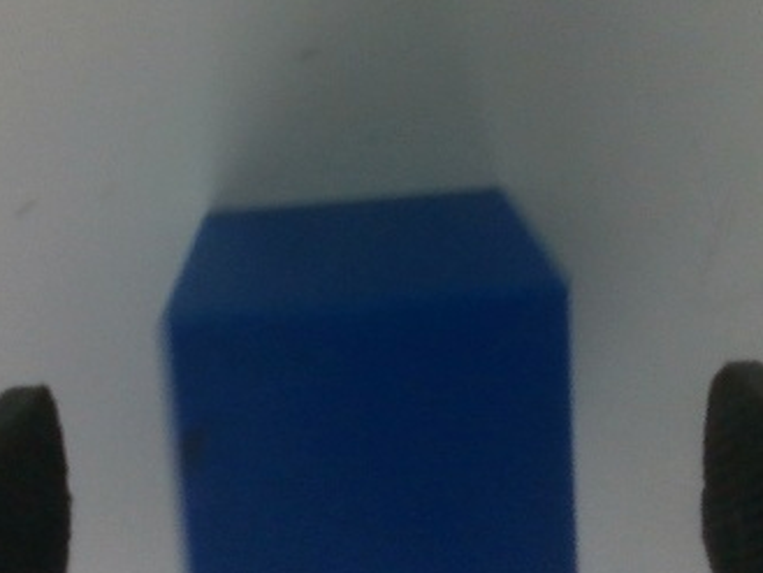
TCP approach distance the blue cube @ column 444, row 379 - 3 cm
